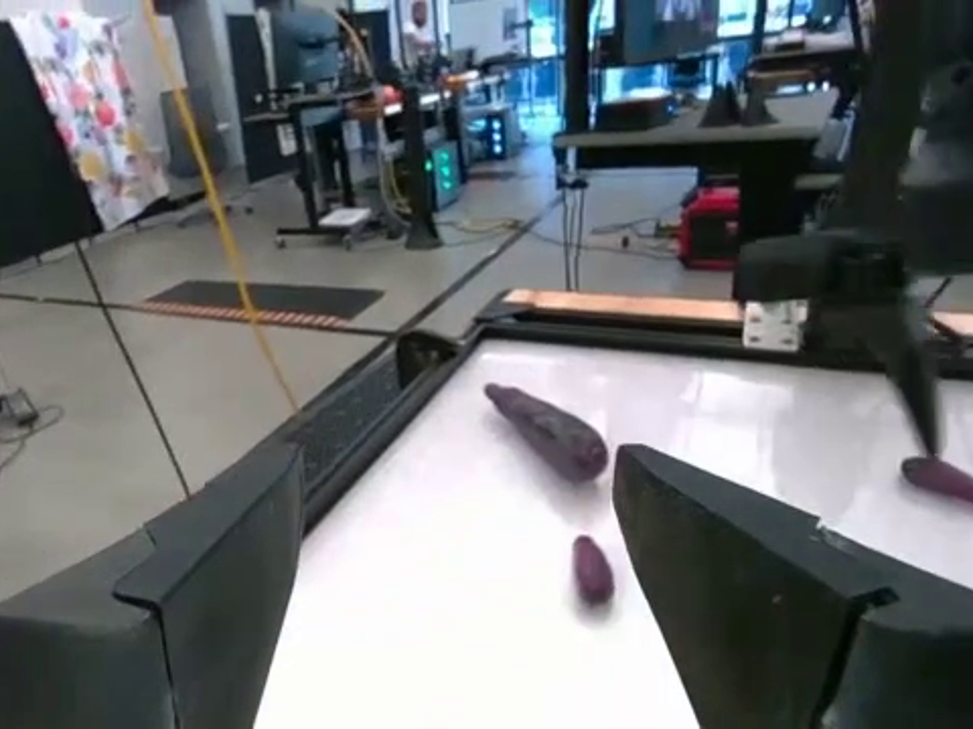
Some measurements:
(1) Looking down from my wrist, is the dark purple eggplant at column 554, row 432 off to my left? (yes/no)
Solution: no
(2) What distance along the pointing axis separates the jaws from the dark purple eggplant at column 554, row 432, in centimeters?
Solution: Estimated 38.7 cm.
